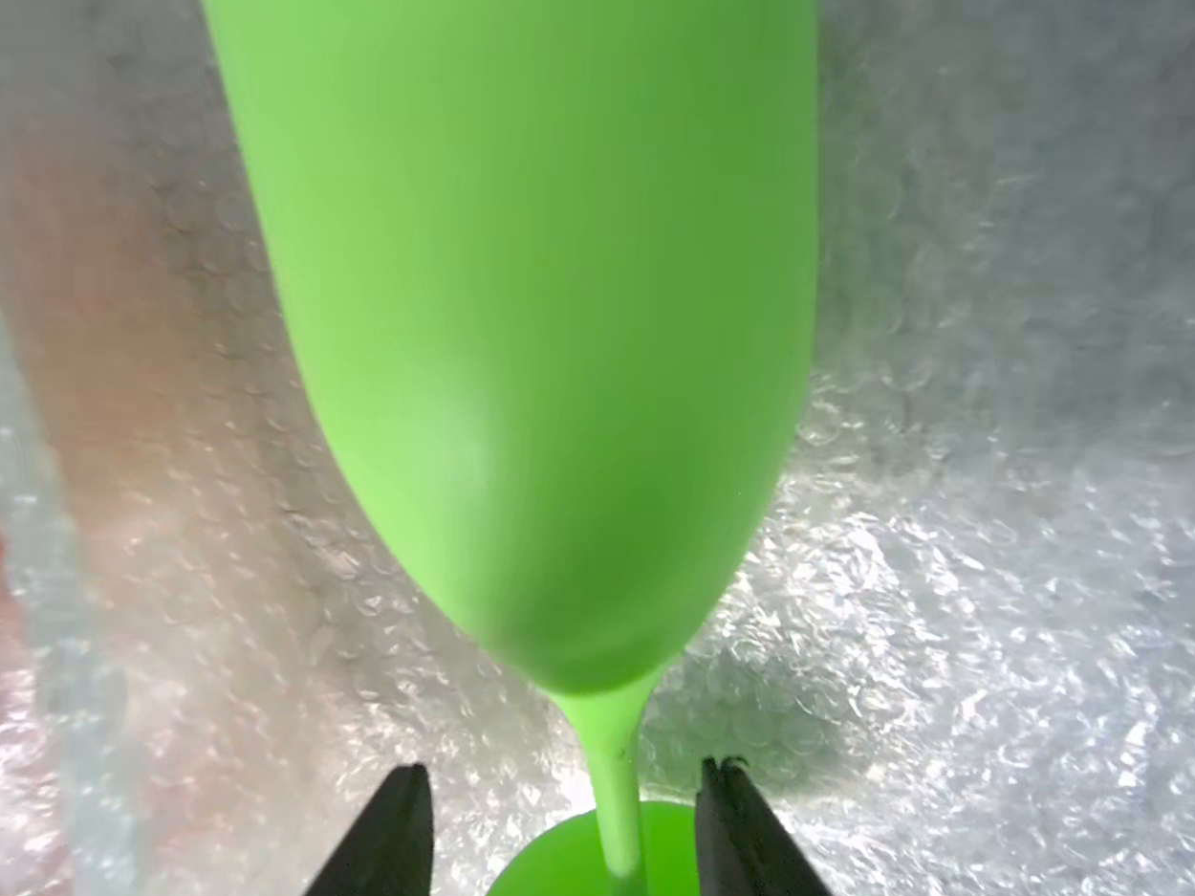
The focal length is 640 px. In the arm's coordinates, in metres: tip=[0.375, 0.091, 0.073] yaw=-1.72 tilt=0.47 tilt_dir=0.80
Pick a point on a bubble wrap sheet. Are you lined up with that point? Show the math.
Bubble wrap sheet: at (1066, 664)
Spot straight below the gripper: (567, 771)
Error right in the picture ≈ 0.080 m
Error up in the picture ≈ 0.006 m
Picture right, in the arm's axes = (cos(yaw), sin(yaw)) = (cos(-1.72), sin(-1.72)) = (-0.149, -0.989)
Picture up, in the arm's axes = (-sin(yaw), cos(yaw)) = (0.989, -0.149)
Move = error right * picture right + error up * picture up = 0.080 * (-0.149, -0.989) + 0.006 * (0.989, -0.149) = (-0.006, -0.080) m
Goal = tip + move = (0.375, 0.091) + (-0.006, -0.080) = (0.369, 0.011) m
Length of the move = sqrt((-0.006)^2 + (-0.080)^2) = 0.080 m
Lined up (within 0.02 m)? 0.080 >= 0.02, so no
